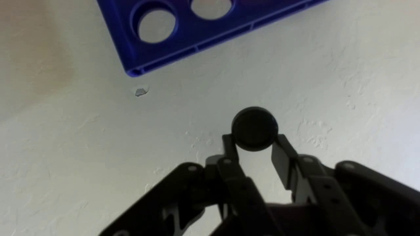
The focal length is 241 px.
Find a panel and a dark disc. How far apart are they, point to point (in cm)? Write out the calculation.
Panel: pixel (187, 32), depth ≈ 13.7 cm
Dark disc: pixel (254, 126), depth ≈ 16.7 cm
Difference in the image plane ≈ 7.0 cm
Depth difference = 16.7 - 13.7 = 3.0 cm
Total distance = sqrt(difference in the image plane^2 + depth difference^2) = sqrt(7.0^2 + 3.0^2) = 7.6 cm
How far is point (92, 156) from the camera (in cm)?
28.1
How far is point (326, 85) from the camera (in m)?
0.306
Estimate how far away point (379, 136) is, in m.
0.307
